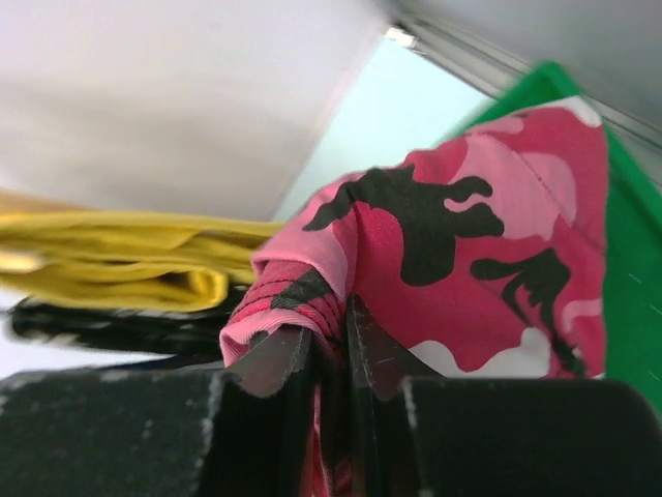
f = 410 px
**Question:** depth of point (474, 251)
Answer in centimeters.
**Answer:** roughly 17.6 cm

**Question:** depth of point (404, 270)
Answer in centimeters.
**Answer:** roughly 16.0 cm

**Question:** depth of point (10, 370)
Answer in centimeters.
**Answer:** roughly 69.5 cm

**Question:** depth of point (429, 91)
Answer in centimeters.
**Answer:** roughly 51.4 cm

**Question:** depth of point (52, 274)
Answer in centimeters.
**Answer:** roughly 29.2 cm

